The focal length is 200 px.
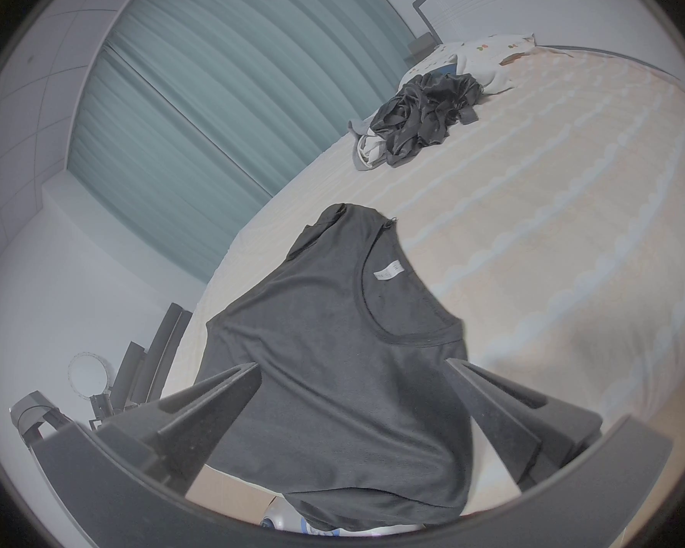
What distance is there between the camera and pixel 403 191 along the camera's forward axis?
310 millimetres

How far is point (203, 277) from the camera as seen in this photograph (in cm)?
235.8

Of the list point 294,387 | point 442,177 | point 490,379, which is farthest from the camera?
point 442,177

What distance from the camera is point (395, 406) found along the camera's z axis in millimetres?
140

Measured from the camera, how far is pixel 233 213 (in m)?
1.74

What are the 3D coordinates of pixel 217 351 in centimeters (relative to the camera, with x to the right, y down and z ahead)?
(-30.8, 19.4, 42.8)

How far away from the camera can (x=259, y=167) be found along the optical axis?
57.32 inches

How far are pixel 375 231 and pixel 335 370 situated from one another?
192 mm

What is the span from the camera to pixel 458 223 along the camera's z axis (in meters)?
0.20

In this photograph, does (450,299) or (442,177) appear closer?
(450,299)

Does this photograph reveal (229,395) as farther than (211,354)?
No

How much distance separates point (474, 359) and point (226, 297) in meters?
0.74

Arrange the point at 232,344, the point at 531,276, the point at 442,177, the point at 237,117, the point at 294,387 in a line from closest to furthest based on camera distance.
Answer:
the point at 531,276 → the point at 294,387 → the point at 442,177 → the point at 232,344 → the point at 237,117

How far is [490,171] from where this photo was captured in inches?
8.06

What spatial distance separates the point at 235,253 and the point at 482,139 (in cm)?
116.2

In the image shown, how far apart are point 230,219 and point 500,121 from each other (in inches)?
82.57

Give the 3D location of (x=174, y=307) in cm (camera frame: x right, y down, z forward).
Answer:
(-200.3, 41.7, 194.7)

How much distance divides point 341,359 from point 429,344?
0.312 ft

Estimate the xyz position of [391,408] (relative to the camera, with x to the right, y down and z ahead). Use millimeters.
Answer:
(39, 109, 141)

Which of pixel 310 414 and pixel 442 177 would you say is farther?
pixel 442 177

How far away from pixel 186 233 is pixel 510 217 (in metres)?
2.58

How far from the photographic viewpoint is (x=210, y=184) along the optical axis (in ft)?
4.95

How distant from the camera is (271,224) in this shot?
816mm
